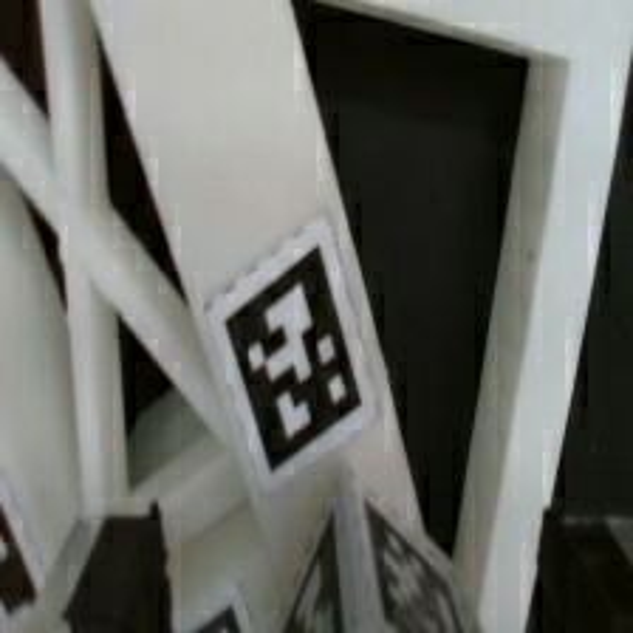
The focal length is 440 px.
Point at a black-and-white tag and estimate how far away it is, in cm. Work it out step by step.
Location: (286, 334)
Opposite edges: (230, 375), (357, 337)
Size in pixels = √((357 − 230)² + (375 − 337)²) = 133 px
True size ≈ 2.4 cm
Depth = focal length × true size / size in pixels = 440 × 2.4 / 133 = 7.9 cm
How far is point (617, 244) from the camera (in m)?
0.185
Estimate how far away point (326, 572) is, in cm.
7.6
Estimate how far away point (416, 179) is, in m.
0.178
